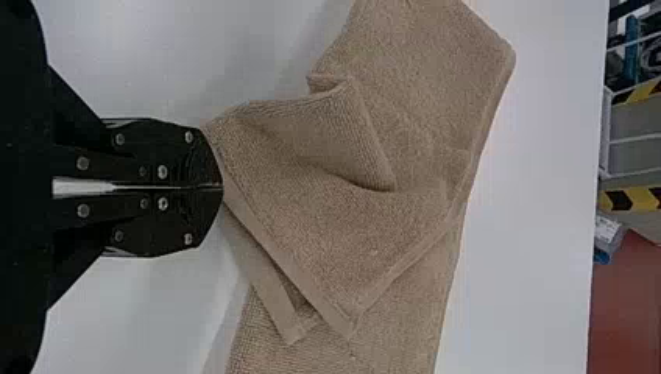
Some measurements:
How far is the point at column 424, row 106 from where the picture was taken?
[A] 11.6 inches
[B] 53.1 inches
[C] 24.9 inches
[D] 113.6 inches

[A]

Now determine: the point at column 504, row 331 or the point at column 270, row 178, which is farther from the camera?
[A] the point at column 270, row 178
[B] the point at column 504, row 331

[B]

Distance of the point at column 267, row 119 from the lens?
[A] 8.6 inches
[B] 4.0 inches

[A]

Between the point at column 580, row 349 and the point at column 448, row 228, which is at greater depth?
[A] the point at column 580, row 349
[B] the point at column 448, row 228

[A]

